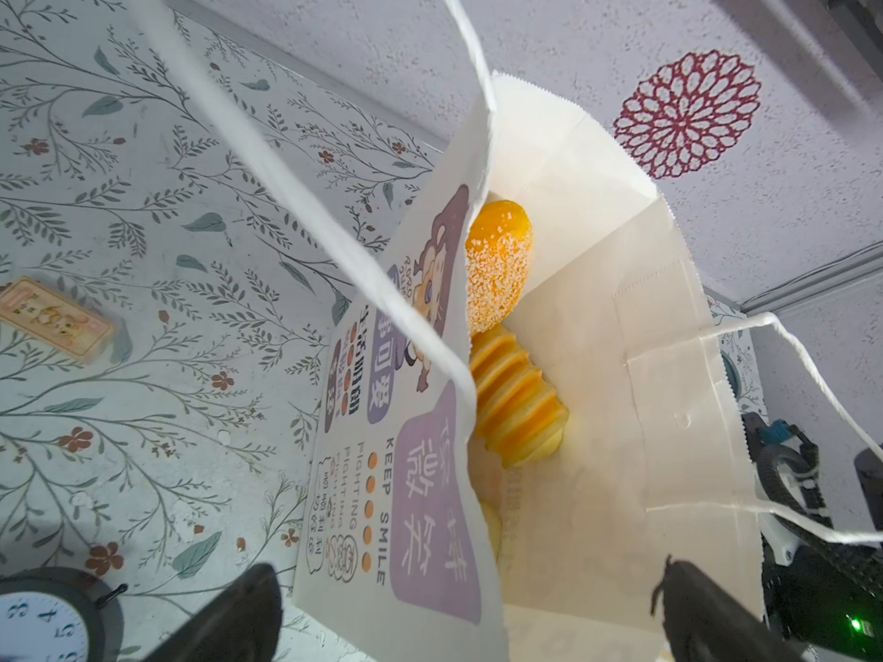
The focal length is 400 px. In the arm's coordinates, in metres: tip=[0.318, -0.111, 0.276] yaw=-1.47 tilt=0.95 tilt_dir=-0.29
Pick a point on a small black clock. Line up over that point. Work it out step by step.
Small black clock: pixel (29, 632)
Where the gripper would land: (341, 556)
Offset right in the image ~ -0.140 m
Offset up in the image ~ -0.036 m
Image right, in the arm's axes = (cos(yaw), sin(yaw)) = (cos(-1.47), sin(-1.47)) = (0.101, -0.995)
Image up, in the arm's axes = (-sin(yaw), cos(yaw)) = (0.995, 0.101)
Move = offset right * image right + offset up * image up = -0.140 * (0.101, -0.995) + (-0.036) * (0.995, 0.101) = (-0.050, 0.136) m
New position = tip + move = (0.318, -0.111) + (-0.050, 0.136) = (0.268, 0.025) m
Length of the move = sqrt((-0.050)**2 + 0.136**2) = 0.145 m
Lined up before the move (within 0.02 m)? 0.145 >= 0.02, so no
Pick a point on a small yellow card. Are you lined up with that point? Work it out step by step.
Small yellow card: pixel (29, 305)
Where the gripper would land: (341, 556)
Offset right in the image ~ -0.197 m
Offset up in the image ~ 0.144 m
Image right, in the arm's axes = (cos(yaw), sin(yaw)) = (cos(-1.47), sin(-1.47)) = (0.101, -0.995)
Image up, in the arm's axes = (-sin(yaw), cos(yaw)) = (0.995, 0.101)
Move = offset right * image right + offset up * image up = -0.197 * (0.101, -0.995) + 0.144 * (0.995, 0.101) = (0.123, 0.211) m
New position = tip + move = (0.318, -0.111) + (0.123, 0.211) = (0.441, 0.100) m
Length of the move = sqrt(0.123**2 + 0.211**2) = 0.244 m
Lined up (within 0.02 m)? 0.244 >= 0.02, so no
